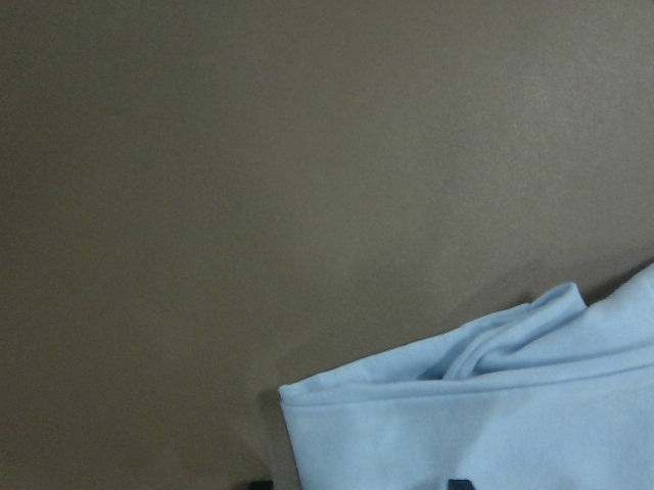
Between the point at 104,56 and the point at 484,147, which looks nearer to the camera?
the point at 104,56

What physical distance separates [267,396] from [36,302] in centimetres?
7.3

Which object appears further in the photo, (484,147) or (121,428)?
(484,147)

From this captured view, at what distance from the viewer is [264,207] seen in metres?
0.153

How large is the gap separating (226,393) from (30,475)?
5.9cm

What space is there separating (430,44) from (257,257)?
0.097m

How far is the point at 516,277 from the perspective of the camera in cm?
17.1

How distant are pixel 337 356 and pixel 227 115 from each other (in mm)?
86

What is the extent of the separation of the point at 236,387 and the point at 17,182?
3.49 inches

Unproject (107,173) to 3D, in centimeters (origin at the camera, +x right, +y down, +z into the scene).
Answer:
(-6.6, -2.3, 14.3)

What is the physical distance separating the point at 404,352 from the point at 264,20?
11.8 cm

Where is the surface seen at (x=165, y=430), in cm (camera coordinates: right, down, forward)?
(-4.9, 5.5, 14.4)

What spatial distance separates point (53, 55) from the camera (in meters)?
0.141

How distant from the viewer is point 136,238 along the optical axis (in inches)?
5.69

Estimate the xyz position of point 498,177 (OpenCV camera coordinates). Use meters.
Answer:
(0.062, -0.026, 0.172)

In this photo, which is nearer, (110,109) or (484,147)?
(110,109)

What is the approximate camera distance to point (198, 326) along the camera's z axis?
5.79 inches

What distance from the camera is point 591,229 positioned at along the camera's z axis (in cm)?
17.9

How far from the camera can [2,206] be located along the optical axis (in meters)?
0.136

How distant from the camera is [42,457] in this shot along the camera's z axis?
0.446ft

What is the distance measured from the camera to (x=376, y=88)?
0.163 metres
